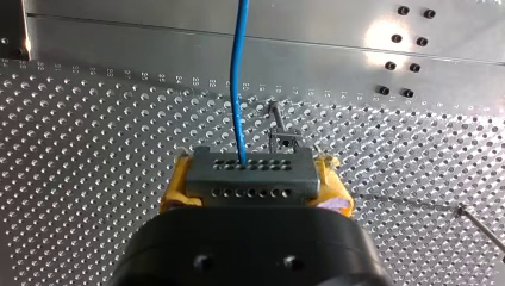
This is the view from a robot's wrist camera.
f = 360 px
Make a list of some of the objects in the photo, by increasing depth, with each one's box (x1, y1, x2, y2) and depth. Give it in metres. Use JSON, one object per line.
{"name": "black bolt", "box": [378, 86, 389, 95], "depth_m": 0.431}
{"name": "metal rod", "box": [270, 101, 286, 131], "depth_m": 0.437}
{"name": "metal rod", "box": [459, 207, 505, 253], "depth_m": 0.441}

